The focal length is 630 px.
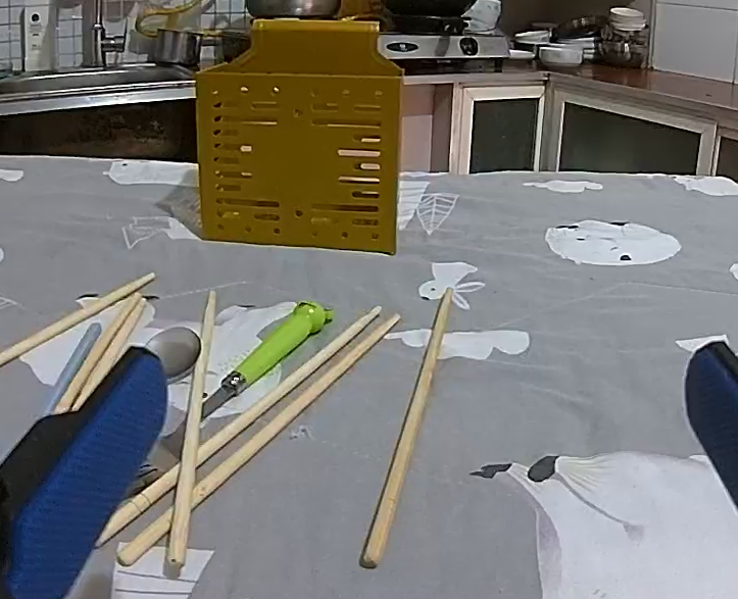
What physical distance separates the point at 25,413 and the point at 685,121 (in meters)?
1.432

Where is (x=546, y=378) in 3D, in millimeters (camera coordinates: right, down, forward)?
(91, 43, 319)

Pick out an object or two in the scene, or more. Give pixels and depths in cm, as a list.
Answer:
- yellow holder (299, 157): 44.7 cm
- desk (626, 310): 38.0 cm
- green-handled knife (274, 346): 33.1 cm

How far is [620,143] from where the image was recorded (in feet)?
4.912

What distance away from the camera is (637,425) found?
0.277 meters

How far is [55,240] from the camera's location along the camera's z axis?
453 mm

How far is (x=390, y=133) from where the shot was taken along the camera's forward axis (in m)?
0.433

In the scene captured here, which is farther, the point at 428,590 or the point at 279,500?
the point at 279,500

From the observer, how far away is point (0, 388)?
0.932 ft

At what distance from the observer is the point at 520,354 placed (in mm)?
340

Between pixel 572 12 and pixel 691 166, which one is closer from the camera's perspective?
pixel 691 166

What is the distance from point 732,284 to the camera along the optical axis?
0.404 meters

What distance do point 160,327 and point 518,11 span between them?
6.968ft

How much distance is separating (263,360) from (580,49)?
1.785 metres

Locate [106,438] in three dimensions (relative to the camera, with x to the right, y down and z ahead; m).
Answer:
(-0.041, 0.023, 0.092)

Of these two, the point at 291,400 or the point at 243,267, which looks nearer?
the point at 291,400

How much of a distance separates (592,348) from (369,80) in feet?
0.769

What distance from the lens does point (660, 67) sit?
1888mm
